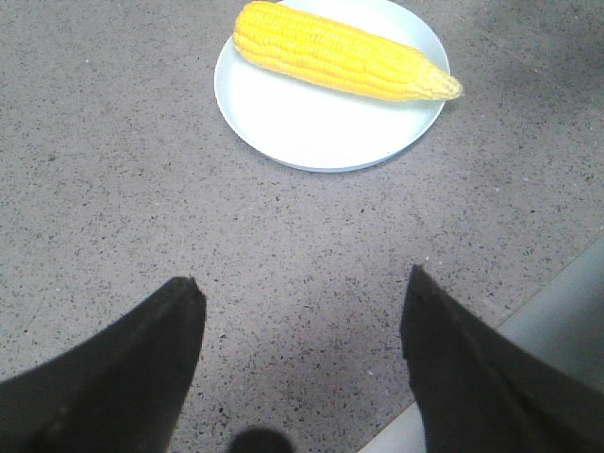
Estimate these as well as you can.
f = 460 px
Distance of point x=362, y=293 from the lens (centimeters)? roughly 29.7 cm
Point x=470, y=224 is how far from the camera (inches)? roughly 12.4 in
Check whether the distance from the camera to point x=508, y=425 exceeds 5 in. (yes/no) no
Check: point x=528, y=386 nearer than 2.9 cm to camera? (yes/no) no
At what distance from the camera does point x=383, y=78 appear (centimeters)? roughly 33.1 cm
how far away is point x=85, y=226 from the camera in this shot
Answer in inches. roughly 13.1 in
